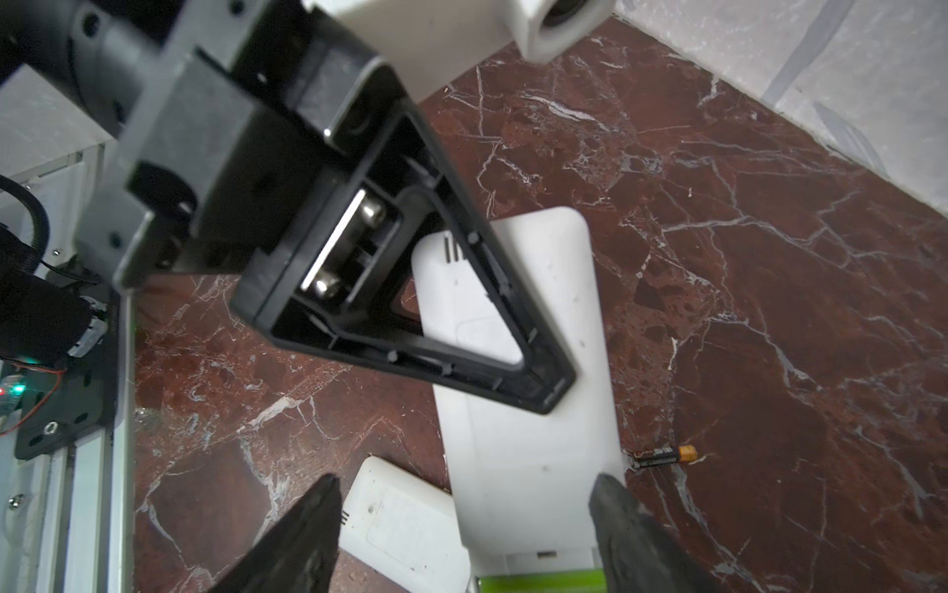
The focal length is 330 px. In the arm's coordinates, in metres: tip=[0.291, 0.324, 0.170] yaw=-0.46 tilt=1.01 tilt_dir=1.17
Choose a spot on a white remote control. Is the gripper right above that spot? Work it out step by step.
White remote control: at (517, 446)
Going straight down, the gripper lands at: (459, 491)
Offset right in the picture ≈ 0.017 m
Offset up in the picture ≈ 0.010 m
Picture right, in the arm's axes = (cos(yaw), sin(yaw)) = (cos(-0.46), sin(-0.46)) = (0.896, -0.444)
Picture up, in the arm's axes = (-sin(yaw), cos(yaw)) = (0.444, 0.896)
Move = offset right · picture right + offset up · picture up = 0.017 · (0.896, -0.444) + 0.010 · (0.444, 0.896) = (0.020, 0.001) m
Goal = tip + move = (0.291, 0.324) + (0.020, 0.001) = (0.311, 0.325) m
Length of the move = √(0.020² + 0.001²) = 0.02002 m
Lined up (within 0.02 m)? 0.02002 ≥ 0.02, so no
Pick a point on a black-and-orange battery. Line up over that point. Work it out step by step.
Black-and-orange battery: at (662, 456)
Going straight down, the gripper lands at: (459, 491)
Offset right in the picture ≈ 0.125 m
Offset up in the picture ≈ 0.024 m
Picture right, in the arm's axes = (cos(yaw), sin(yaw)) = (cos(-0.46), sin(-0.46)) = (0.896, -0.444)
Picture up, in the arm's axes = (-sin(yaw), cos(yaw)) = (0.444, 0.896)
Move = offset right · picture right + offset up · picture up = 0.125 · (0.896, -0.444) + 0.024 · (0.444, 0.896) = (0.123, -0.034) m
Goal = tip + move = (0.291, 0.324) + (0.123, -0.034) = (0.414, 0.290) m
Length of the move = √(0.123² + (-0.034)²) = 0.128 m
Lined up already (within 0.02 m)? 0.128 ≥ 0.02, so no
